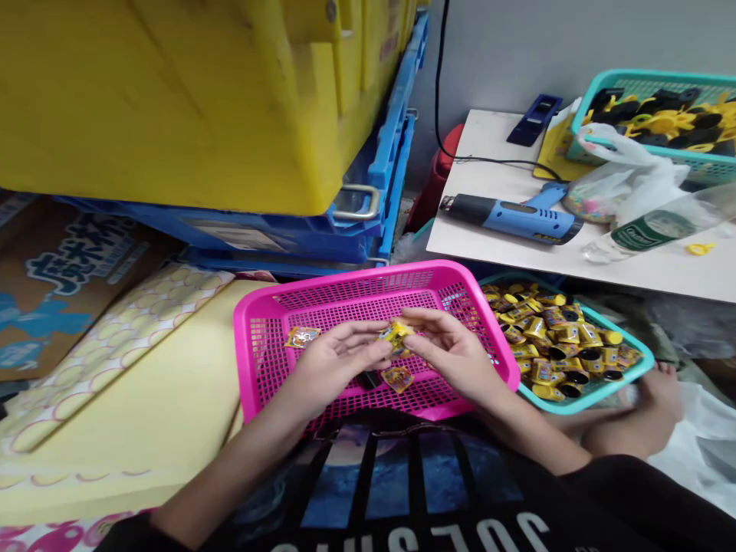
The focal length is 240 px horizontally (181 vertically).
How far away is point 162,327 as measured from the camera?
16.43 inches

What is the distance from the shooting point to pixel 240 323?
0.336 metres

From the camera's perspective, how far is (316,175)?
193 millimetres

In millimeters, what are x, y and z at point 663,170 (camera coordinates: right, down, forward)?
(506, -238, 393)

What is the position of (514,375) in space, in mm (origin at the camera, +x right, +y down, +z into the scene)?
(196, 175, 309)

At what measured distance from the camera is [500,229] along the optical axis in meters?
0.457

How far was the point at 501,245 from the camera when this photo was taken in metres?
0.466

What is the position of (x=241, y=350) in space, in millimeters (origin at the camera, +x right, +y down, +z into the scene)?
(-167, 132, 326)

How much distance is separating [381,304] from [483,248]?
9.76 inches

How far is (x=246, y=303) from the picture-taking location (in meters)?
0.345

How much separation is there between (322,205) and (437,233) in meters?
0.328

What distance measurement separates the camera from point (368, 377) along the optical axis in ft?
1.241

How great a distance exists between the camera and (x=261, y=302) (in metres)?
0.360

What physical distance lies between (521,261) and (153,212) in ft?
1.908

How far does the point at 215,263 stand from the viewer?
518 mm

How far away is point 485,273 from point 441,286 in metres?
0.259

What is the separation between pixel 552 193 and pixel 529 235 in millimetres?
142

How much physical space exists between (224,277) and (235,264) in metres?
0.043
